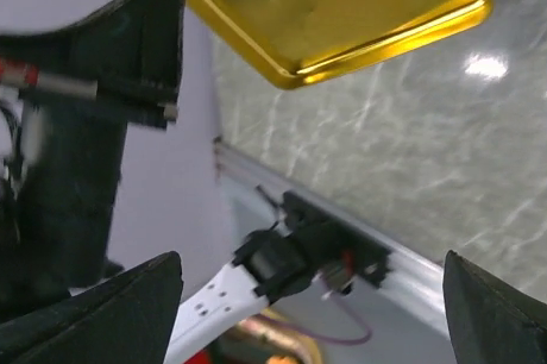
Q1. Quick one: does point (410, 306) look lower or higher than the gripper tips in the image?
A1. lower

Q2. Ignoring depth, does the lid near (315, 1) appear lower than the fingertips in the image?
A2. no

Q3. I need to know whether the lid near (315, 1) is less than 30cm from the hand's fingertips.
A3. yes

